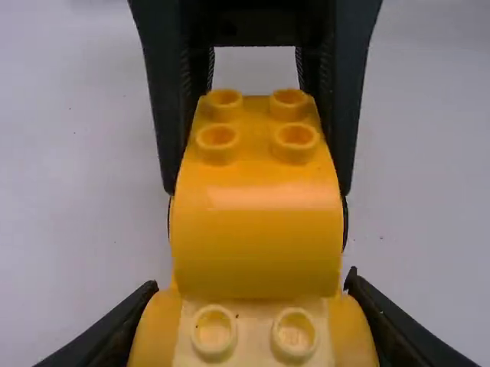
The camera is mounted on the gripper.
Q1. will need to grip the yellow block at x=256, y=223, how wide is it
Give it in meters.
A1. Maybe 0.035 m.

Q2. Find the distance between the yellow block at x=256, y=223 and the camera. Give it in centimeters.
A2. It's 6.1 cm away.

